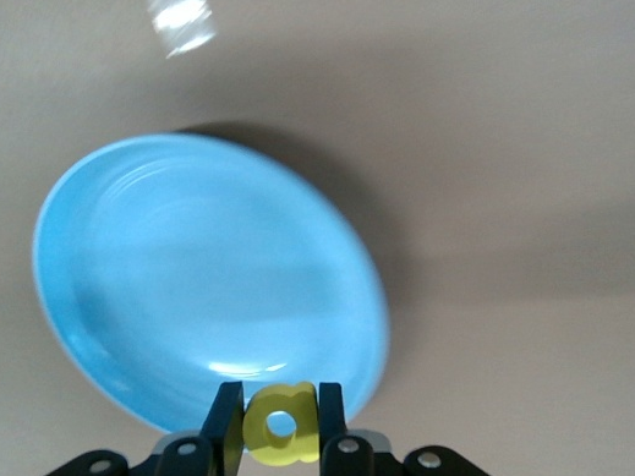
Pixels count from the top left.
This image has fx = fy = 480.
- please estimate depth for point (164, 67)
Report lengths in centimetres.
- about 22.1cm
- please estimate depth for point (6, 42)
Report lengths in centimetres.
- about 23.2cm
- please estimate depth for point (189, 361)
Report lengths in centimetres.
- about 29.6cm
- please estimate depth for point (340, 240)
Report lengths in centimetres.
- about 22.9cm
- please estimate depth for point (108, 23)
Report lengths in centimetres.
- about 21.7cm
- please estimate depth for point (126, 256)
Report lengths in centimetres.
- about 26.8cm
